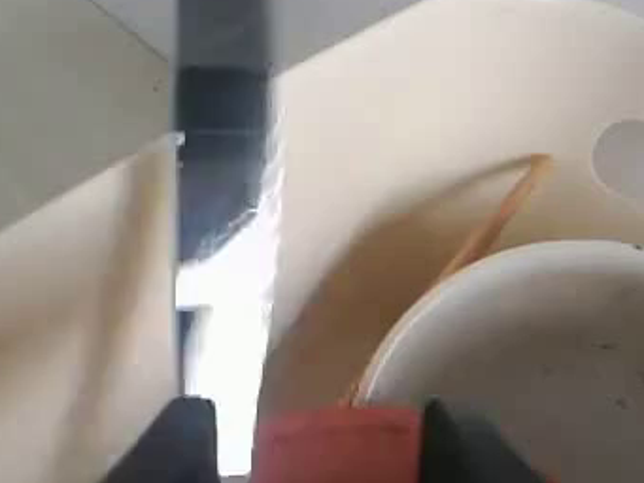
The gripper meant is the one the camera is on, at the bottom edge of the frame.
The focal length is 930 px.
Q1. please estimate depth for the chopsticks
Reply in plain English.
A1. The camera is separated from the chopsticks by 0.296 m.

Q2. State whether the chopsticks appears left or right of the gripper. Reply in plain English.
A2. To bring the tool in line with the chopsticks, nudge it right.

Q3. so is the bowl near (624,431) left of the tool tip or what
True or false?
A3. False.

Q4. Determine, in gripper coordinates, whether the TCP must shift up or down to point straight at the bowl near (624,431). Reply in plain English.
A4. To aim directly at the bowl near (624,431), the end effector must shift, in its own frame, down.

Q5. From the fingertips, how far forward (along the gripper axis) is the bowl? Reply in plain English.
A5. Along the gripper's pointing direction, the bowl lies ahead of the fingertips by 0.134 m.

